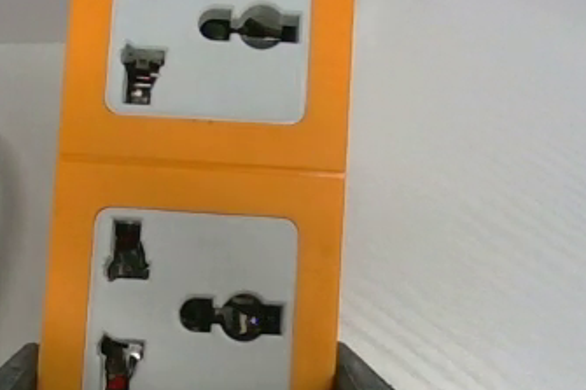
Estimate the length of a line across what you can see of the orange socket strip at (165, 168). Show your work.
Real span ≈ 4.7 cm
Edge pixels: (59, 163), (344, 179)
Apparent span = √((344 − 59)² + (179 − 163)²) = 285 px
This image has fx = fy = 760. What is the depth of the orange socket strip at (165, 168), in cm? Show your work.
Depth = focal length × real span / apparent span = 760 × 4.7 / 285 = 12.5 cm
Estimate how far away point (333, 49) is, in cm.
12.6
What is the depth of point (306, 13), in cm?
12.7
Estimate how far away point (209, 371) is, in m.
0.12
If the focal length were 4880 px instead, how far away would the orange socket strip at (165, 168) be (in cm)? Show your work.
Depth = focal length × real span / apparent span = 4880 × 4.7 / 285 = 80.5 cm
